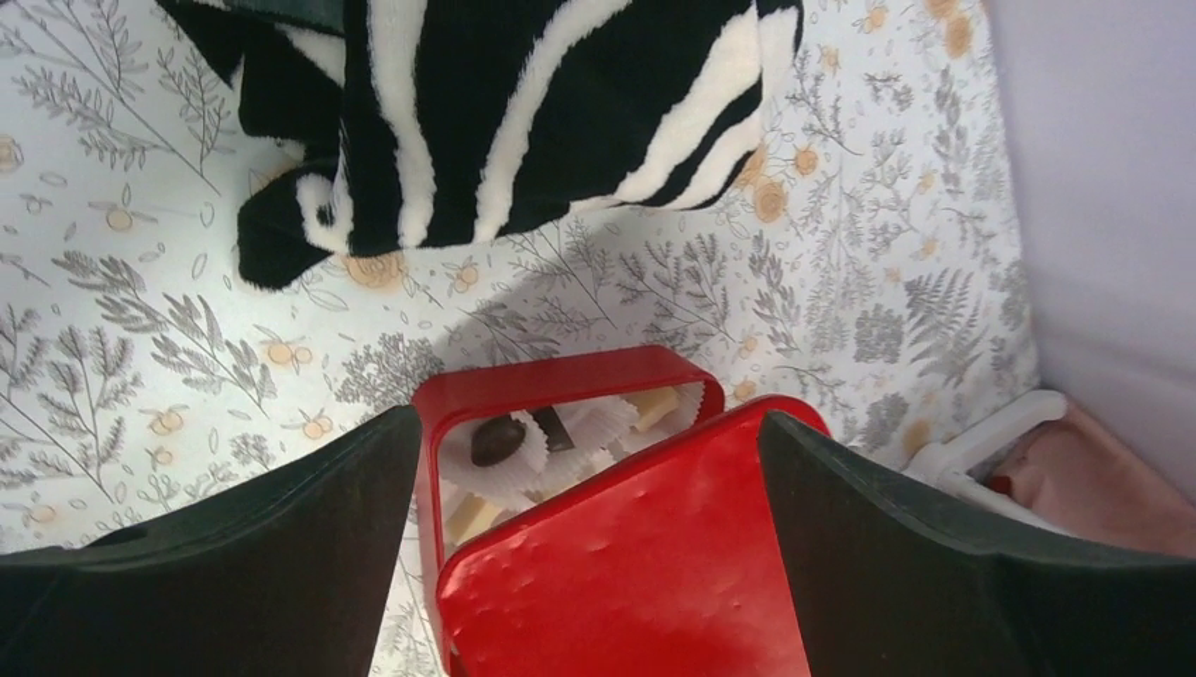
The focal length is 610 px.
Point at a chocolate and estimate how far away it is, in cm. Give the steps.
Pixel: (499, 433)
Endpoints: (472, 452), (525, 426)
Span in pixels = √((525 - 472)² + (452 - 426)²) = 59 px
Real span ≈ 3.5 cm
Distance from the camera = focal length × real span / span in pixels = 610 × 3.5 / 59 = 36.2 cm
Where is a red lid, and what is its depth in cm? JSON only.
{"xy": [625, 584], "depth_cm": 25.3}
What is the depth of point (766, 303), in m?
0.45
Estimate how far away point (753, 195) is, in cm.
41.3
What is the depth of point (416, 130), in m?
0.23
